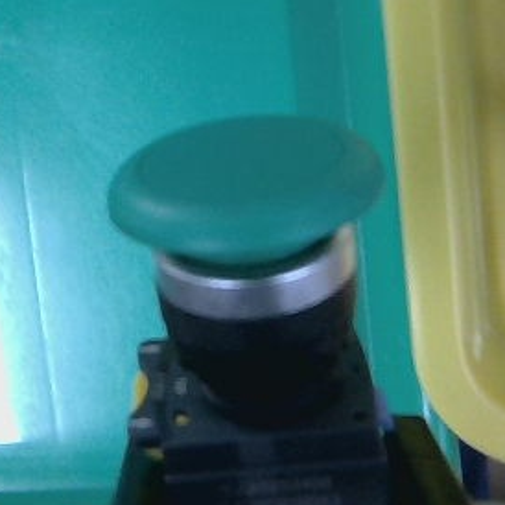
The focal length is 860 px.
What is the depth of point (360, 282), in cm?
26.4
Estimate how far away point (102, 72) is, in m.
0.27
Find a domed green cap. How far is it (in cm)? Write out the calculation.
Pixel: (236, 190)
Opposite edges: (111, 190), (378, 190)
Apparent size = 378 - 111 = 267 px
Real size ≈ 3.9 cm
Distance from the camera = focal length × real size / apparent size = 860 × 3.9 / 267 = 12.6 cm
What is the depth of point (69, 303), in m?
0.28
